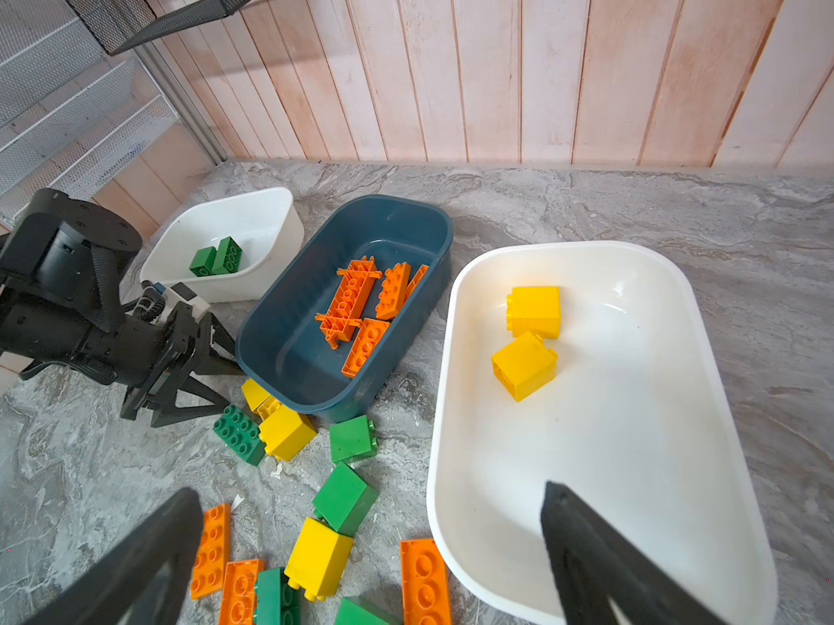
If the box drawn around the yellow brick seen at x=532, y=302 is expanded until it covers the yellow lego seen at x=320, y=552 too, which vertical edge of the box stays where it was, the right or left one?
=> right
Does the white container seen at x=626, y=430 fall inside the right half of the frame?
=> yes
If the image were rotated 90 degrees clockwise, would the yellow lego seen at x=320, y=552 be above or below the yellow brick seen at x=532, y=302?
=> above
